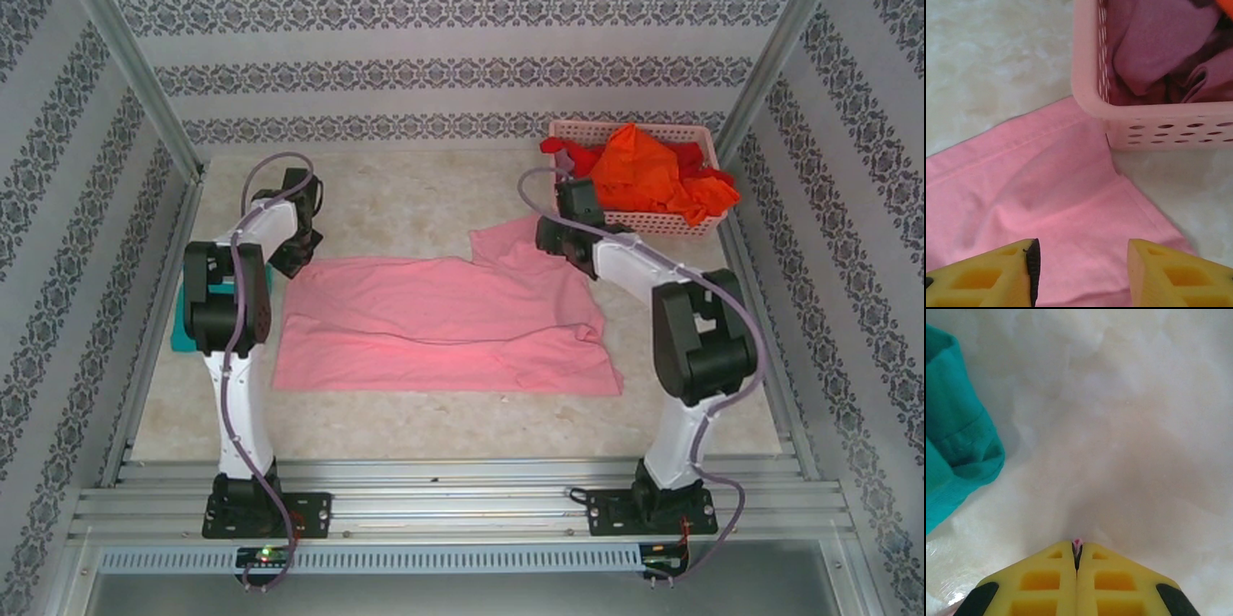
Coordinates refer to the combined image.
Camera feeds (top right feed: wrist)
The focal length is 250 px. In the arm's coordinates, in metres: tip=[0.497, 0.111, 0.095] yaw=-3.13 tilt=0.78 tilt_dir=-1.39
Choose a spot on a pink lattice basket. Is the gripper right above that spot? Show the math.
Pink lattice basket: at (1184, 125)
Where the gripper would land: (1102, 245)
Gap right in the picture ≈ 0.048 m
Gap up in the picture ≈ 0.058 m
Picture right, in the arm's axes = (cos(yaw), sin(yaw)) = (cos(-3.13), sin(-3.13)) = (-1.000, -0.012)
Picture up, in the arm's axes = (-sin(yaw), cos(yaw)) = (0.012, -1.000)
Move = gap right × picture right + gap up × picture up = 0.048 × (-1.000, -0.012) + 0.058 × (0.012, -1.000) = (-0.047, -0.059) m
New position = tip + move = (0.497, 0.111) + (-0.047, -0.059) = (0.450, 0.052) m
Distance to move = √((-0.047)² + (-0.059)²) = 0.075 m
Lined up (within 0.02 m)? 0.075 ≥ 0.02, so no
